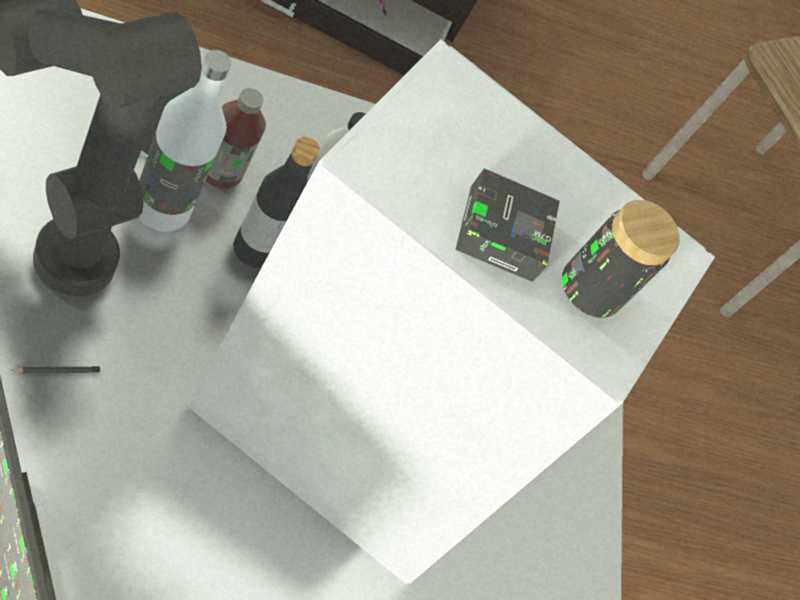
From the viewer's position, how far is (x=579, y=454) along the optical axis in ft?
5.743

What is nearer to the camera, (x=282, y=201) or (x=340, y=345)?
(x=340, y=345)

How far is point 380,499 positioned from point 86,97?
68.1 centimetres

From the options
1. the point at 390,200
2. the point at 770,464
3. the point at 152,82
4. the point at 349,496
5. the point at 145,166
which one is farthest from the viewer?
the point at 770,464

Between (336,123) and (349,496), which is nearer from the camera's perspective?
(349,496)

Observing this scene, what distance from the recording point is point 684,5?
350.4 centimetres

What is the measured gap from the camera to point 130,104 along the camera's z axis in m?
1.273

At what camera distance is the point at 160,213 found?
165.4cm

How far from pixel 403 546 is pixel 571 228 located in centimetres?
47.7

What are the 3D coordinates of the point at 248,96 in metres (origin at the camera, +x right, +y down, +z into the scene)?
(-0.187, -0.252, 1.639)

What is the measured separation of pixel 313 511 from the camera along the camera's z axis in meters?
1.575

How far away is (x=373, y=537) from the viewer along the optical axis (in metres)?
1.543

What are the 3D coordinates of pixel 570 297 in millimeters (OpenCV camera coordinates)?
(152, -2, 1180)

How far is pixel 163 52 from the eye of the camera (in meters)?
1.257

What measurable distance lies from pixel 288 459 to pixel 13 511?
1.631 feet

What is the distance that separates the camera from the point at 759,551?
2736 mm

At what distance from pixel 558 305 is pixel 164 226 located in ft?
2.197

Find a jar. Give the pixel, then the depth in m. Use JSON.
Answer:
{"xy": [620, 258], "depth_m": 1.114}
